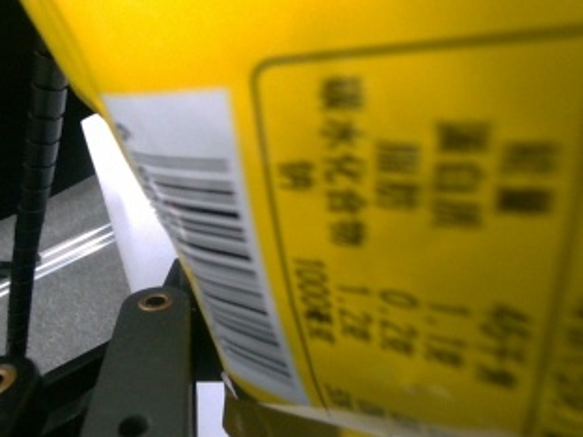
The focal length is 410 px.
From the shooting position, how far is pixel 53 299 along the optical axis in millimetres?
1044

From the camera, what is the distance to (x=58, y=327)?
3.235 feet

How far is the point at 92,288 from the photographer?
1.04 metres

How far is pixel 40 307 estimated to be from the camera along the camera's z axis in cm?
103.7

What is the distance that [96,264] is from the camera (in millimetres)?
1097

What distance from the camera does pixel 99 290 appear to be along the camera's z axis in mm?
1038

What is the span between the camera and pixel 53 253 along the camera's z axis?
3.782 feet
